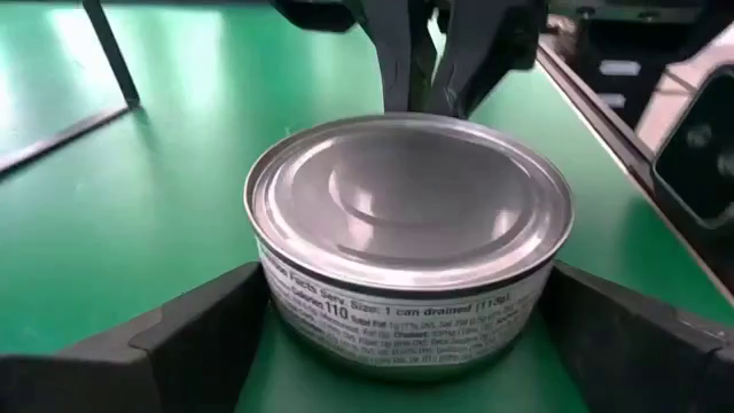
> distance from the tin at [410, 234] to pixel [310, 179]? (in centimeters) Return JSON.
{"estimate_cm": 3.0}
> Depth-wise, which is further back, pixel [310, 179] or pixel [283, 90]? Return JSON.
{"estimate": "pixel [283, 90]"}
> Please tell me the depth of the tin at [410, 234] as seen from the camera. (in centimeters) Return JSON.
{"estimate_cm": 7.8}
